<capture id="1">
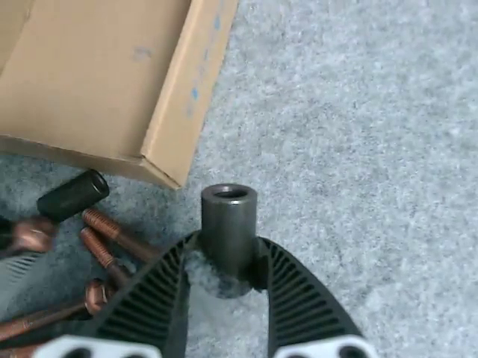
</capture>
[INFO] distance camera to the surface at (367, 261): 17 centimetres
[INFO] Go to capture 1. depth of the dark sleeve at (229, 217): 11 centimetres
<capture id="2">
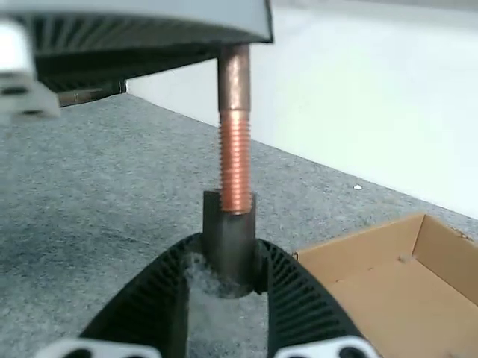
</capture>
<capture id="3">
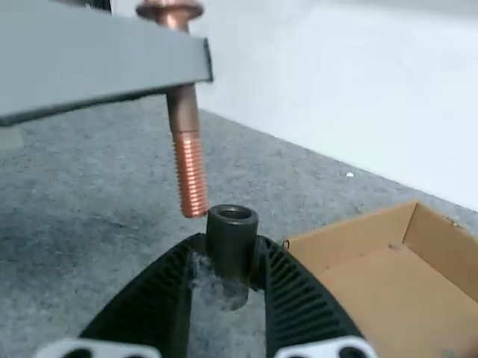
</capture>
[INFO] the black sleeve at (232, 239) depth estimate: 11 centimetres
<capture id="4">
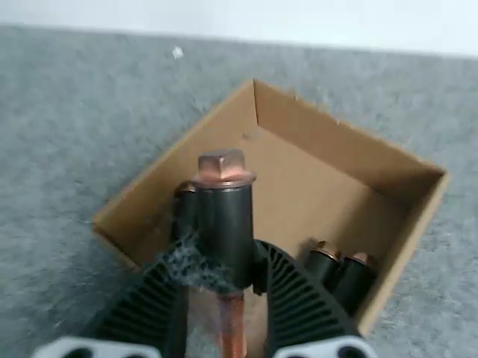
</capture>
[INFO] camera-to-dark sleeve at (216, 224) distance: 10 centimetres
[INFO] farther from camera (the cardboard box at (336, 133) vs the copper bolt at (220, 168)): the cardboard box
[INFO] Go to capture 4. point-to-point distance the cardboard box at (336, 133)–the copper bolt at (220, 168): 15 centimetres
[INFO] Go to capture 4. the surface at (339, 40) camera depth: 35 centimetres
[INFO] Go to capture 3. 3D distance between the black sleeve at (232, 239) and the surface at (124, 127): 46 centimetres
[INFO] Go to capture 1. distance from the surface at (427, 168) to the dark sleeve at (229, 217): 13 centimetres
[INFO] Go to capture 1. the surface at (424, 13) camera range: 20 centimetres
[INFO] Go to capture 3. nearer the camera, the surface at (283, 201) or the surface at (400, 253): the surface at (400, 253)
